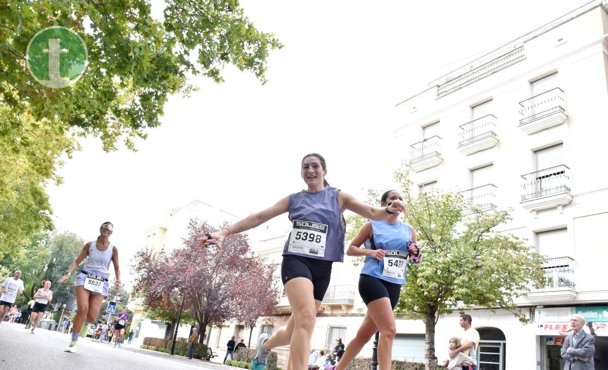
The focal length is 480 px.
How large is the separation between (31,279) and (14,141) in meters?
63.2

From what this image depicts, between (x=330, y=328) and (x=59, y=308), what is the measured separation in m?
61.7

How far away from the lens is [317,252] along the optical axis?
4012mm

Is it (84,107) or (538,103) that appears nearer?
(84,107)

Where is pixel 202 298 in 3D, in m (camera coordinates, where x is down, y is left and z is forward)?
(6.95, 6.18, 29.12)

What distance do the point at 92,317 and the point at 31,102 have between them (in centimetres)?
343

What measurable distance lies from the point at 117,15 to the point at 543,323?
18820mm

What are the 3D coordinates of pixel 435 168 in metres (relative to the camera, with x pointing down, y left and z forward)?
(-0.96, -7.40, 26.81)

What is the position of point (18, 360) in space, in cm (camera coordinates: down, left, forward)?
(202, 329, 549)

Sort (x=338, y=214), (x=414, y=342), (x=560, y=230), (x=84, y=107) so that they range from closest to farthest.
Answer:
(x=338, y=214), (x=84, y=107), (x=560, y=230), (x=414, y=342)

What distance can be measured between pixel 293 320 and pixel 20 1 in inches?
182

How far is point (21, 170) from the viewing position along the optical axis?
20.7m

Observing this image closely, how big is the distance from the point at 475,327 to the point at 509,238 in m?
4.46

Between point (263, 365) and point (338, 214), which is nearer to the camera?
point (338, 214)

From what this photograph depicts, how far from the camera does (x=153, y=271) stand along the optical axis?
100ft

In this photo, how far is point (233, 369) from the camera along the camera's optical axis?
18016 mm

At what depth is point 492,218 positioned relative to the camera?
18.6 metres

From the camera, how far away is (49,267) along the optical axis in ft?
221

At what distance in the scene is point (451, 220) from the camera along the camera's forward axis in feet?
60.5

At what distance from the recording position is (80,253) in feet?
25.2

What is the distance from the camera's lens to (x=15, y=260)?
2458 inches

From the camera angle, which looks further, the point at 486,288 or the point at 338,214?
the point at 486,288

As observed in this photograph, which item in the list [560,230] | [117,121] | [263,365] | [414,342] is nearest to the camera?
[263,365]
